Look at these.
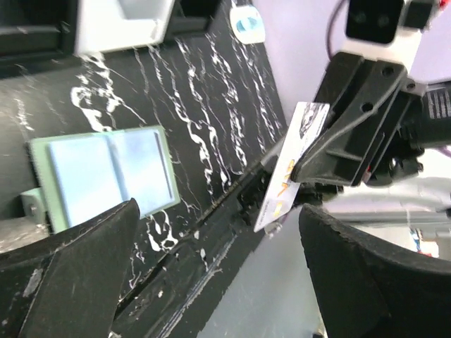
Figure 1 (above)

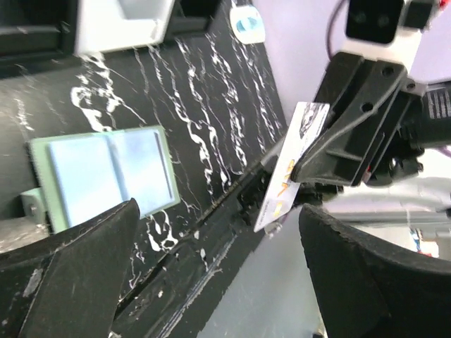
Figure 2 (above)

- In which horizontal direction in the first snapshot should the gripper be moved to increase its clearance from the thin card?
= left
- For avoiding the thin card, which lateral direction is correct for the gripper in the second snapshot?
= left
